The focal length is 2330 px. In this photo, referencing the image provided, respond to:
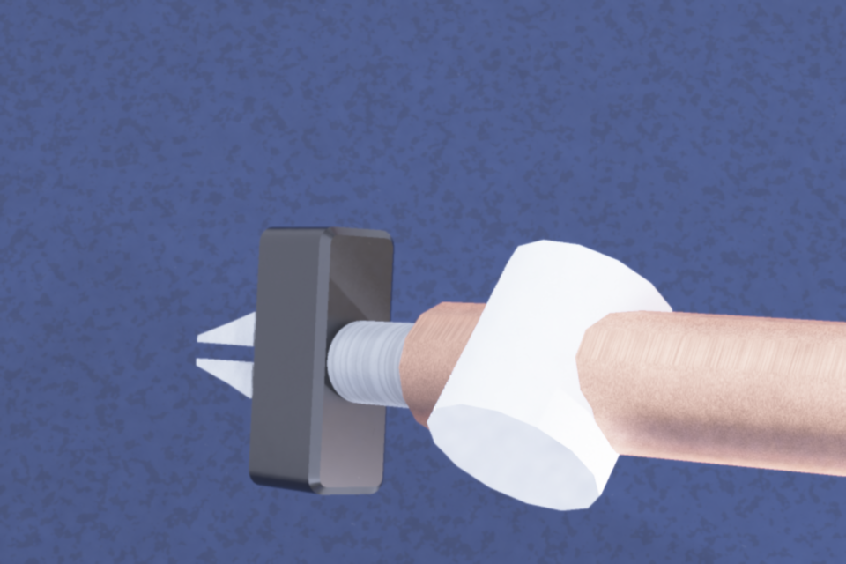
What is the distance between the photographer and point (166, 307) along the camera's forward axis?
2.48 m

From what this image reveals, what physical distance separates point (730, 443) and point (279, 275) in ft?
0.94

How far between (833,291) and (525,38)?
0.46 m

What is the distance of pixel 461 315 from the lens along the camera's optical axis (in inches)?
41.31

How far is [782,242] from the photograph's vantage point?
8.284ft

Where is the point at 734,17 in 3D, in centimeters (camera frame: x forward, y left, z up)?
(266.8, -35.7, 30.3)

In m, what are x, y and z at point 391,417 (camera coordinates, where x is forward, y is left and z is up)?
(2.421, 0.032, -0.141)

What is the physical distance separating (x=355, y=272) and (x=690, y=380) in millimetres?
233

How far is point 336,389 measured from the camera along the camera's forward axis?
1.13 metres

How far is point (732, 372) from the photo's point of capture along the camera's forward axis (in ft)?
3.12

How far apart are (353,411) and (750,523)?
1293 millimetres

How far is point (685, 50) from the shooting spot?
264.6 cm

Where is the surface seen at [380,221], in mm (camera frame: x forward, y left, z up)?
(2534, 46, 66)

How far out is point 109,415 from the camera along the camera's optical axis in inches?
95.27

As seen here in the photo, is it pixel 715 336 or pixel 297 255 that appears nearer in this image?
pixel 715 336

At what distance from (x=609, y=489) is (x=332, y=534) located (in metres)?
0.29

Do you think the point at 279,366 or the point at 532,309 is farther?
the point at 279,366

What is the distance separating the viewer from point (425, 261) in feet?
8.24

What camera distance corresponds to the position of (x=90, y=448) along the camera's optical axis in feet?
7.88

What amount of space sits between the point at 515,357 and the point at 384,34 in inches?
66.71
